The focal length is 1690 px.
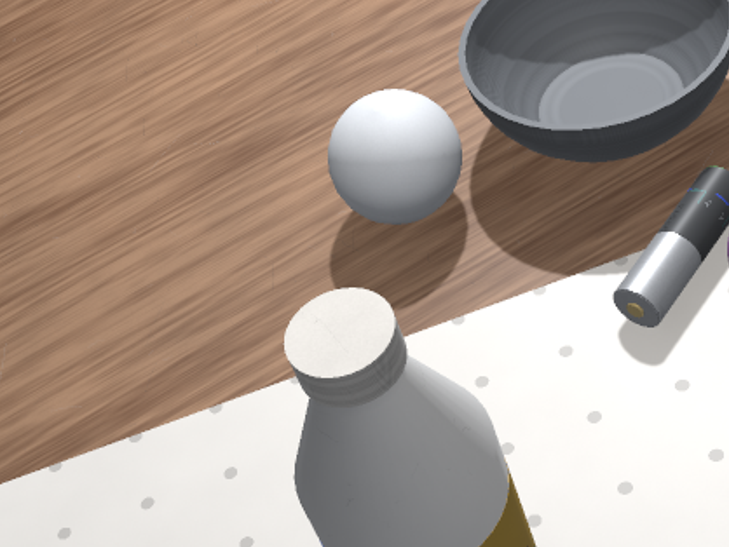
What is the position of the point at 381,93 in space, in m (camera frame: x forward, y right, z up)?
(0.703, 0.007, 0.075)

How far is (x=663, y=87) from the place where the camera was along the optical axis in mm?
733

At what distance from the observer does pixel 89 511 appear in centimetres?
66.6

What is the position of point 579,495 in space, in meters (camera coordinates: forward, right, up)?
(0.610, 0.078, -0.081)

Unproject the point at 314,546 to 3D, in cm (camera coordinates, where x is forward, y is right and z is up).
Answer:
(62.6, -1.8, -10.1)

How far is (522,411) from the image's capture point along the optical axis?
2.105 feet

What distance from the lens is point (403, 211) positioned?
2.289 ft

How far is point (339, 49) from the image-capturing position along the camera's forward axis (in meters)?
0.815

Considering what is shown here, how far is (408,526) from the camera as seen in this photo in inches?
17.98

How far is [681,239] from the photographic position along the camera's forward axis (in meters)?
0.650

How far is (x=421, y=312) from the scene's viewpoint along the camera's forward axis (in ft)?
2.263

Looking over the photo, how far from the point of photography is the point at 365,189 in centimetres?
69.2
